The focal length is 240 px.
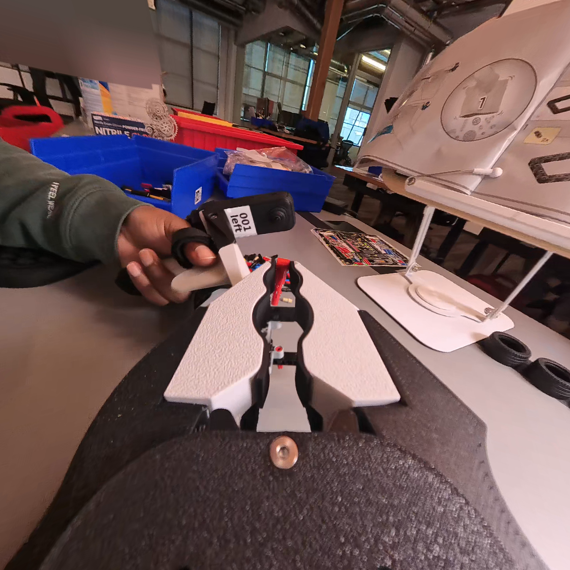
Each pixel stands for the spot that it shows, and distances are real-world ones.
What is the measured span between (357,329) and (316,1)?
20.440 feet

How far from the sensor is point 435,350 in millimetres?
298

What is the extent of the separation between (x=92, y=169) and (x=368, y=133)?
536.1 centimetres

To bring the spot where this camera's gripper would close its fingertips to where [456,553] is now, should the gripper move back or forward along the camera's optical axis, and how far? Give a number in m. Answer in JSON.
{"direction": "back", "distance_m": 0.115}

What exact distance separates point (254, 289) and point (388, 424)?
6.9cm

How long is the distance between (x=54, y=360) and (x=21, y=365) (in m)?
0.020

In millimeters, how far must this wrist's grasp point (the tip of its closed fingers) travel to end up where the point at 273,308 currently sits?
34

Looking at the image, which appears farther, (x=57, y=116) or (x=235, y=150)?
(x=57, y=116)

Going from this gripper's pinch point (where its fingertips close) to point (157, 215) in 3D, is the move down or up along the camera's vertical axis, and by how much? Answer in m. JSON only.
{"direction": "up", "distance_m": 0.052}

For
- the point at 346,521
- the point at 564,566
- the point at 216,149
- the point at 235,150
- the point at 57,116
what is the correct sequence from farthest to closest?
the point at 57,116 → the point at 235,150 → the point at 216,149 → the point at 564,566 → the point at 346,521

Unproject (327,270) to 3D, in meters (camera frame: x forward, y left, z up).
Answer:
(0.418, -0.073, 0.025)

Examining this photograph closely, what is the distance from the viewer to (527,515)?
16.9cm

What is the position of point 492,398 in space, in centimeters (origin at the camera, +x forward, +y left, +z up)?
(25.2, -21.9, -11.9)

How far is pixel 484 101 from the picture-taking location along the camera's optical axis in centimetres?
28.1

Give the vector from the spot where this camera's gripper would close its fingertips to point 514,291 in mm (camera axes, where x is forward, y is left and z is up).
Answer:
(159, -299, -22)

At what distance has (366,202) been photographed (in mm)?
3228

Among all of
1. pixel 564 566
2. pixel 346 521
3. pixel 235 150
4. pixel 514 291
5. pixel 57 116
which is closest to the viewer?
pixel 346 521

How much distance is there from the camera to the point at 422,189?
32.2 cm

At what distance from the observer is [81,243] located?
24.6 cm

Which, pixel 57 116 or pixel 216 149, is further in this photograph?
pixel 57 116

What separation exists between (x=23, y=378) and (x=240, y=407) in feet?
0.701

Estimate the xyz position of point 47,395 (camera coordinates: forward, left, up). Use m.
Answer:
(0.172, 0.171, -0.079)

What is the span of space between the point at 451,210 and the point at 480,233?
1.497 metres

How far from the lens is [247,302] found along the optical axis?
99 mm

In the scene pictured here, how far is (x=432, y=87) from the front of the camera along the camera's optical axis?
33.0cm

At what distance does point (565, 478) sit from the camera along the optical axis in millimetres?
197

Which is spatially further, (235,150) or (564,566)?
(235,150)
